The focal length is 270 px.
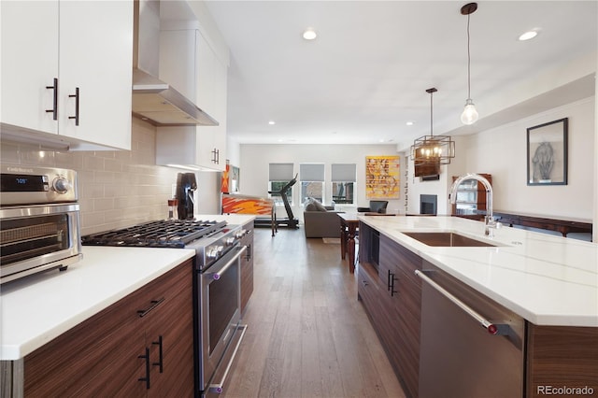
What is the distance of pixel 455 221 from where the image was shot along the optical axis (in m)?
2.44

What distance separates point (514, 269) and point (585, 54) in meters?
3.52

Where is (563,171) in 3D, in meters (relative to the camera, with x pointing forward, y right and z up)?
(3.89, 3.82, 0.40)

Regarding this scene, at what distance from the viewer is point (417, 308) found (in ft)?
4.38

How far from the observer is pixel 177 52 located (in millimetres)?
2049

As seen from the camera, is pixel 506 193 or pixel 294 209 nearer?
pixel 506 193

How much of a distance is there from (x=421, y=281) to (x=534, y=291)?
1.86 ft

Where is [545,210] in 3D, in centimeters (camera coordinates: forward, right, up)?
(427, 390, -18)

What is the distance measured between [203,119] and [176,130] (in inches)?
14.8

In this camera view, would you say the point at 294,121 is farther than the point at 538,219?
Yes

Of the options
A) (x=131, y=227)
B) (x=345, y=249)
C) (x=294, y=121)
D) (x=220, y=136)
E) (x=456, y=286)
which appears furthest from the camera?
(x=294, y=121)

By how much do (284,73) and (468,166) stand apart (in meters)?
5.03

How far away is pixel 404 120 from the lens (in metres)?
5.74

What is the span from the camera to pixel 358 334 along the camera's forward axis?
2.19m

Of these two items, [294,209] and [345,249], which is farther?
[294,209]

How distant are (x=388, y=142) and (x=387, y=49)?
5.96 metres

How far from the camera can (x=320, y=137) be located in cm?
781

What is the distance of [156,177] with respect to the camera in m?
2.18

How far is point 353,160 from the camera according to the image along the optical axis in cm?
891

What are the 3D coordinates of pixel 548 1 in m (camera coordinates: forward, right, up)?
(2.14, 1.99, 1.57)

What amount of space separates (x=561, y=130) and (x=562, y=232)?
5.24 feet

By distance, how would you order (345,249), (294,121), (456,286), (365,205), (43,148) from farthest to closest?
(365,205) → (294,121) → (345,249) → (43,148) → (456,286)

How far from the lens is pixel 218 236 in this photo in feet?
5.23
